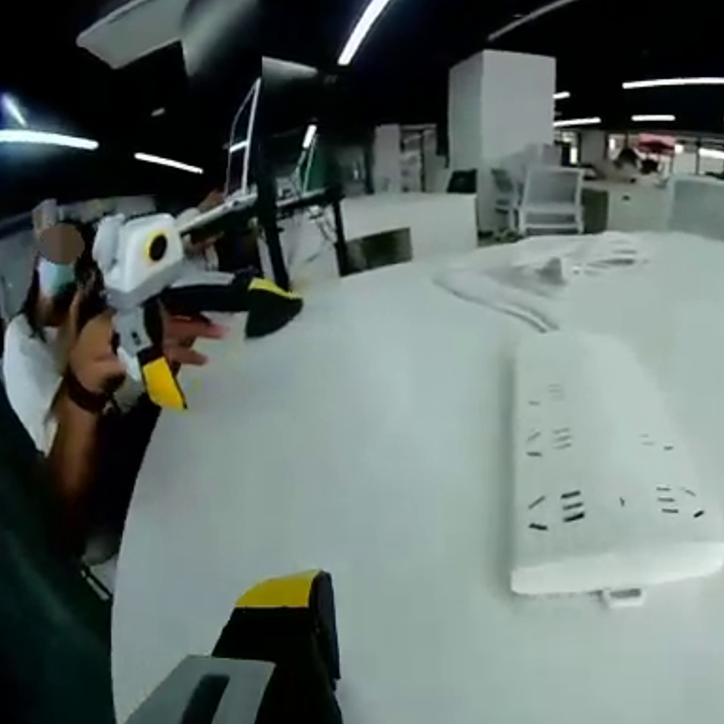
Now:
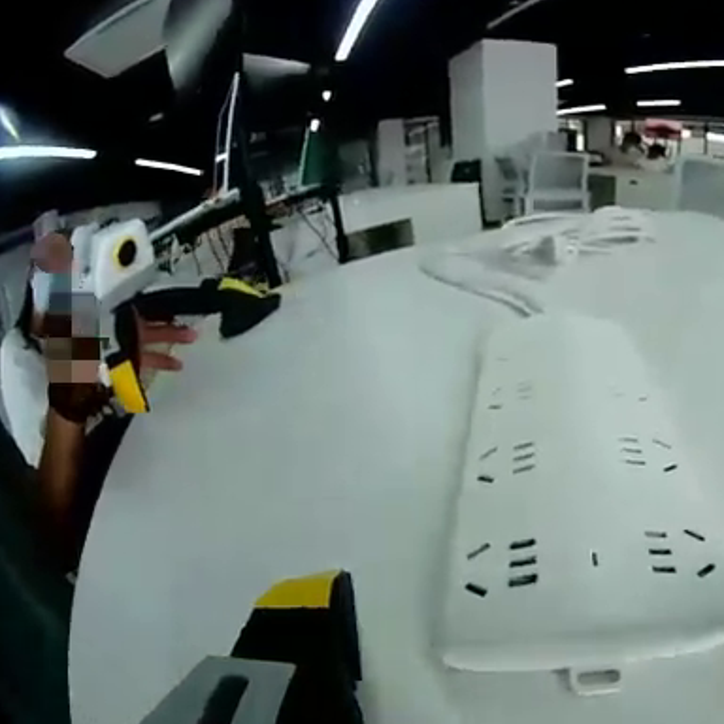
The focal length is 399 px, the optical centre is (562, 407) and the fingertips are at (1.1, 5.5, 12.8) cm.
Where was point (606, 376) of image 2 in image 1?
[622, 381]
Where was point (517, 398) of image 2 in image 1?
[550, 397]
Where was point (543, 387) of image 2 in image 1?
[569, 389]
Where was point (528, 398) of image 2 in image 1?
[559, 397]
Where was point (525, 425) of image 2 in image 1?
[559, 416]
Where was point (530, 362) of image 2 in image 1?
[554, 370]
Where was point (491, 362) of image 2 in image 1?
[521, 369]
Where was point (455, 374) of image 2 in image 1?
[475, 384]
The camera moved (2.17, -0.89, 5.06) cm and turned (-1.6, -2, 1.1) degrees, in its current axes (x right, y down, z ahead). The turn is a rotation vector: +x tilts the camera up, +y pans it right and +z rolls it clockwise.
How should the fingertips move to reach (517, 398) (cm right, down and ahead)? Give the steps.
In image 1: (550, 397)
Lens distortion: small
Without the rotation = (550, 397) rotated by (1.6, 2, -1.1) degrees = (564, 386)
Disparity in x = 564 - 517 = 47 px
Pixels from centre = 564 - 562 = 2 px
Depth = (focal length * move right - pixels from centre * move ahead) / disparity = (399 * 2.17 - 2 * 5.06) / 47 = (865.83 - 10.12) / 47 = 855.71 / 47 = 18.2 cm
Right of the camera = (x - centre x) * depth / focal length = (517 - 562) * 18.2 / 399 = -2.1 cm
Down from the camera = (y - centre y) * depth / focal length = (398 - 407) * 18.2 / 399 = -0.4 cm
Offset = (right, down, depth) - fingertips = (-2.1, -0.4, 18.2) - (1.1, 5.5, 12.8) = (-3.2, -5.9, 5.4) cm
Between the fingers? no
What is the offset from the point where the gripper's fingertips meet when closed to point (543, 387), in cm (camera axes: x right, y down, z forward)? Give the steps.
In image 1: (569, 389)
Lens distortion: small
Without the rotation = (569, 389) rotated by (1.6, 2, -1.1) degrees = (583, 378)
Disparity in x = 583 - 543 = 40 px
Pixels from centre = 583 - 562 = 21 px
Depth = (focal length * move right - pixels from centre * move ahead) / disparity = (399 * 2.17 - 21 * 5.06) / 40 = (865.83 - 106.26) / 40 = 759.57 / 40 = 19.0 cm
Right of the camera = (x - centre x) * depth / focal length = (543 - 562) * 19.0 / 399 = -0.9 cm
Down from the camera = (y - centre y) * depth / focal length = (387 - 407) * 19.0 / 399 = -1.0 cm
Offset = (right, down, depth) - fingertips = (-0.9, -1.0, 19.0) - (1.1, 5.5, 12.8) = (-2.0, -6.5, 6.2) cm
Between the fingers? no
